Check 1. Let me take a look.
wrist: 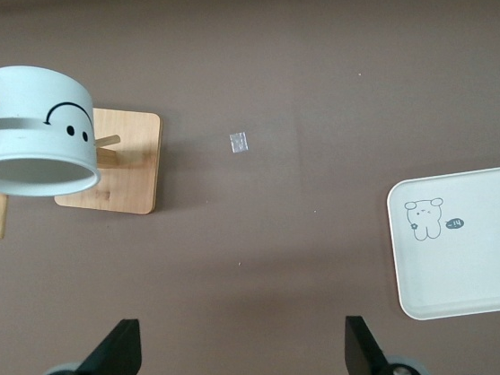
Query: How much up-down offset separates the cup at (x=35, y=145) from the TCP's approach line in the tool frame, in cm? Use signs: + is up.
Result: +9.0
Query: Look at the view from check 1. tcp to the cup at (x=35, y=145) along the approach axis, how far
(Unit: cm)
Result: 10.6
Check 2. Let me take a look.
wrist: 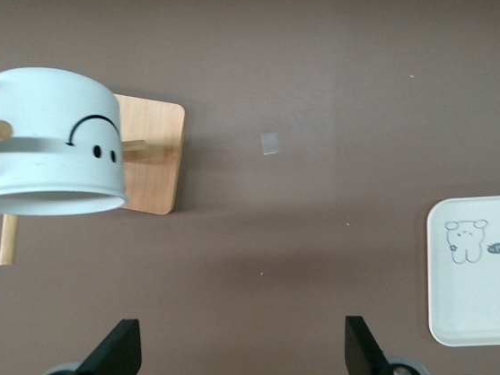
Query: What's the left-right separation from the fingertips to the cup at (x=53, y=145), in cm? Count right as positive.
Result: -12.4
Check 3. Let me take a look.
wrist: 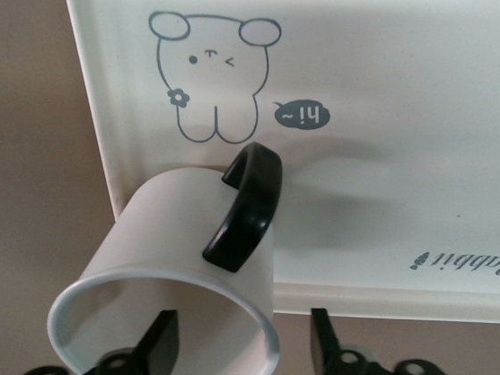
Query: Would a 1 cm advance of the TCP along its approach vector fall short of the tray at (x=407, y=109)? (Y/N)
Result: Y
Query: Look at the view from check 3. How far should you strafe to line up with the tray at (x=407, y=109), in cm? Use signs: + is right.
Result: +8.2
